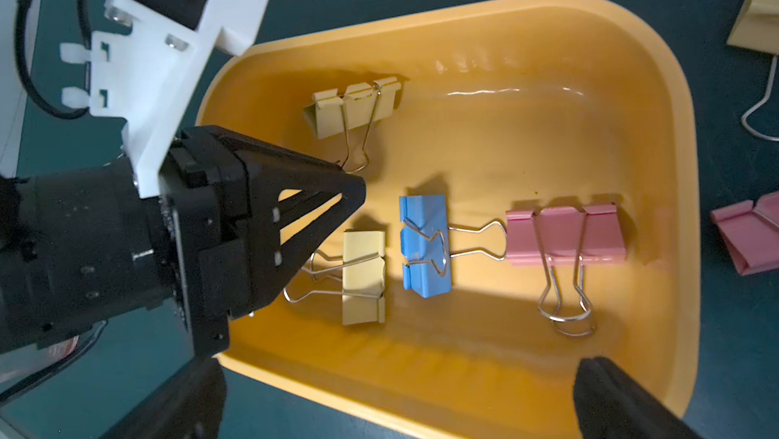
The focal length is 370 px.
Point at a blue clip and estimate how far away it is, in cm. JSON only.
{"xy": [422, 210], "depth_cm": 21.2}
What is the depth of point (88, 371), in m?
0.36
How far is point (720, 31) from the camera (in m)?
0.18
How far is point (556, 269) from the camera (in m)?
0.19
